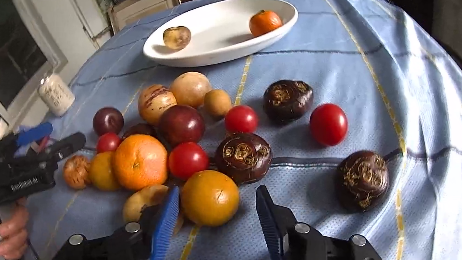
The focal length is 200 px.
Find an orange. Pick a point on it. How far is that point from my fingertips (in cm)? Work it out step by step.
Where the fingertips would meet: at (220, 194), depth ≈ 12.9 cm
Orange: at (209, 194), depth ≈ 11.6 cm
Forward = object depth − fingertip depth = 11.6 − 12.9 = -1.3 cm
Right of the fingertips ≈ -0.7 cm
Down from the fingertips ≈ -0.4 cm
Straight-line distance = √(forward² + right² + down²) = √((-1.3)² + (-0.7)² + (-0.4)²) = 1.5 cm
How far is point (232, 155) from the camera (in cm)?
14.0
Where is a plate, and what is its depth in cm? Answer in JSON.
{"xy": [220, 30], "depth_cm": 31.9}
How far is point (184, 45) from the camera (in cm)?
29.0
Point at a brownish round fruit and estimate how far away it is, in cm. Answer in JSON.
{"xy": [218, 103], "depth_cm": 17.7}
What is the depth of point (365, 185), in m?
0.097
